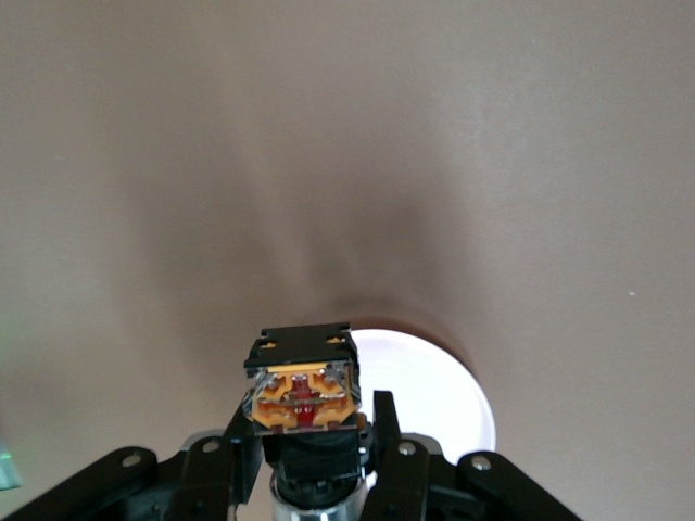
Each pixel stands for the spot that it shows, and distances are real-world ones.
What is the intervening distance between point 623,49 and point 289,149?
0.785 feet

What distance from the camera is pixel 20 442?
0.470 metres

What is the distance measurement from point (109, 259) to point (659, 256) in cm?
45.4

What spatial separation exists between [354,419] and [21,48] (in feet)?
1.410

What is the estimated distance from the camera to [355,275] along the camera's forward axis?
0.344 metres

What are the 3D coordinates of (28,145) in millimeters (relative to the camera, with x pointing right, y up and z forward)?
(-292, 106, 377)

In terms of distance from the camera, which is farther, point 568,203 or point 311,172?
point 311,172

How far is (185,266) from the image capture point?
1.228ft

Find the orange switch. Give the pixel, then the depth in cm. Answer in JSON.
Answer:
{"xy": [304, 392], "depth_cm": 13.0}

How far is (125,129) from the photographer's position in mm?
355

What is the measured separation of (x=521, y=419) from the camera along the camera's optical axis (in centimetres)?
34.4

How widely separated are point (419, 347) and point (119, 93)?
325 mm

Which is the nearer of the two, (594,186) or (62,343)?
(594,186)

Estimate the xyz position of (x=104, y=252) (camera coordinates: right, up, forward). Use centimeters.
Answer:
(-22.8, 0.9, 38.8)

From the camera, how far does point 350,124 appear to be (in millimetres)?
317

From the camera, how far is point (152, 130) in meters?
0.350

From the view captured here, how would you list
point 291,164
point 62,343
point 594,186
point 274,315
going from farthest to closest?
1. point 62,343
2. point 274,315
3. point 291,164
4. point 594,186

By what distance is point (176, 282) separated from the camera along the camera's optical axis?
14.96 inches
